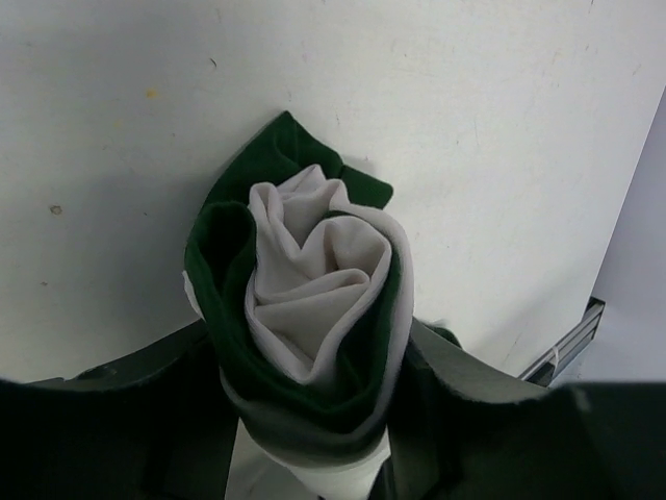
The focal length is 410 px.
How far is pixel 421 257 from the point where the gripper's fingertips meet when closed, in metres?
0.118

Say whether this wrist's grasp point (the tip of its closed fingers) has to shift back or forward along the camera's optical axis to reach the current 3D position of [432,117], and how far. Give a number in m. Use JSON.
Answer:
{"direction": "forward", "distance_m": 0.059}

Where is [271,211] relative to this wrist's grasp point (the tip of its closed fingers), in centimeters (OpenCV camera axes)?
(-1.2, -3.0, -3.0)

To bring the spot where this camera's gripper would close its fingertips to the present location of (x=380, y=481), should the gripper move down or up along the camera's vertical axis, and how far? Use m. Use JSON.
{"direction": "down", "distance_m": 0.092}

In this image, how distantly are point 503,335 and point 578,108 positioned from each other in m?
0.211

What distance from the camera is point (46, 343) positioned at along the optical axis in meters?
0.125

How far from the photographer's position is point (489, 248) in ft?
1.007

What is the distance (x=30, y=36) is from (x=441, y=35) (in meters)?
0.165

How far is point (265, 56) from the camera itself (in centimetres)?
13.9

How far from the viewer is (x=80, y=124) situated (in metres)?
0.111

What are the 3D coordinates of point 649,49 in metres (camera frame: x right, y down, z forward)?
(0.303, -0.193, 0.384)

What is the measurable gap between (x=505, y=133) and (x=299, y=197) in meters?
0.192

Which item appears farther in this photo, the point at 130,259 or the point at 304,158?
the point at 304,158

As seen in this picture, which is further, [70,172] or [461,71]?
[461,71]

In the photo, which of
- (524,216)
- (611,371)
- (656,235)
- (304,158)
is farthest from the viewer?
(611,371)

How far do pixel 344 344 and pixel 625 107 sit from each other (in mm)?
446

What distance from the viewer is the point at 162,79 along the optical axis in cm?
12.1

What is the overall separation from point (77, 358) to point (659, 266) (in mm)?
706

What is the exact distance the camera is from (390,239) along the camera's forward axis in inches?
4.32

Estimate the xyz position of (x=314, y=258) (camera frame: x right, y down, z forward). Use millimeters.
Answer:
(-5, 2, 112)

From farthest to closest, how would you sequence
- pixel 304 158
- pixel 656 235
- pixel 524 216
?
pixel 656 235
pixel 524 216
pixel 304 158

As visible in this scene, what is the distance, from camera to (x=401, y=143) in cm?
20.0

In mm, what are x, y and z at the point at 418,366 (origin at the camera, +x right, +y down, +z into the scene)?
(18, 24, 85)

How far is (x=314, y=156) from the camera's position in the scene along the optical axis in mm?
161

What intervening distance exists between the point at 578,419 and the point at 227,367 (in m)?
0.075

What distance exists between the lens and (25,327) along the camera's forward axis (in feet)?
0.393

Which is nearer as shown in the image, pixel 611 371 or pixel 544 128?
pixel 544 128
